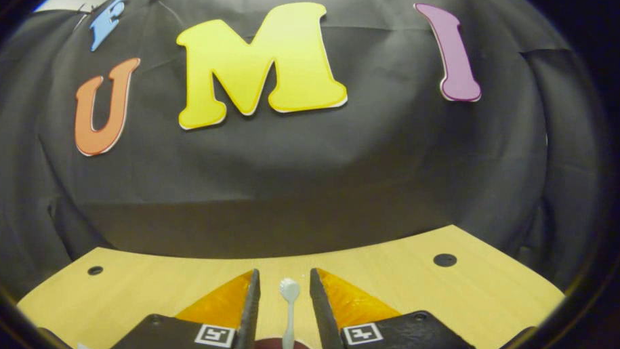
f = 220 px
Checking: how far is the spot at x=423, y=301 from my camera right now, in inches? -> Estimated at 10.8 inches.
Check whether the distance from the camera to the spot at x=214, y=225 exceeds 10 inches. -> yes
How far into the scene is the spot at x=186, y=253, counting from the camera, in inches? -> It's 18.4 inches away.
